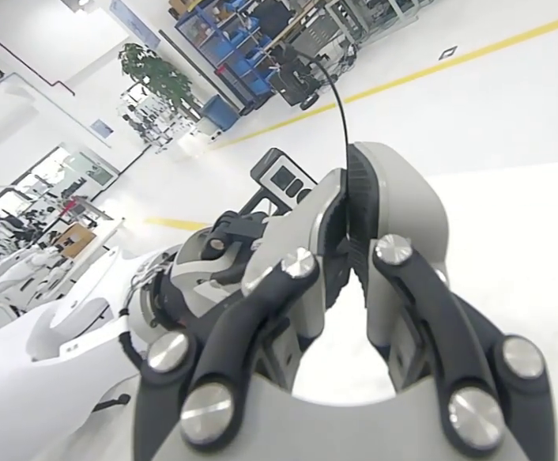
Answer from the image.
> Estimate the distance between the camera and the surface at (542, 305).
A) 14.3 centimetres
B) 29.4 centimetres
B
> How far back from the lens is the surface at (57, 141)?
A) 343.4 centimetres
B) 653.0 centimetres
B
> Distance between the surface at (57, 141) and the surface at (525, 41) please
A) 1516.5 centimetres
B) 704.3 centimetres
B
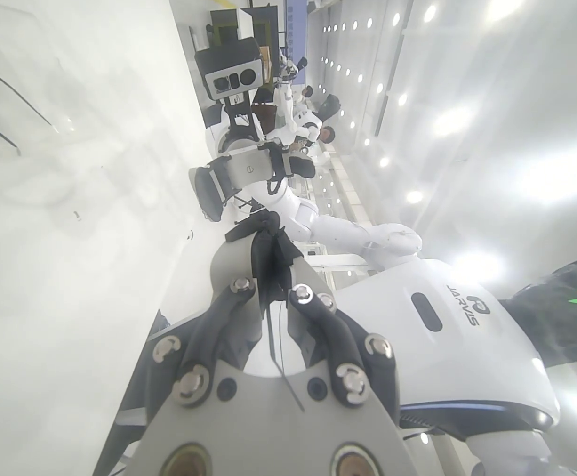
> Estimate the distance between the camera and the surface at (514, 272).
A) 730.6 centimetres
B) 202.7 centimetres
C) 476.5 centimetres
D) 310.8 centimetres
D
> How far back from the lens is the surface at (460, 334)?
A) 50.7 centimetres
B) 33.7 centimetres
B
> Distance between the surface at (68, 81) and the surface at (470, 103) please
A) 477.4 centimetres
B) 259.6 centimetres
A
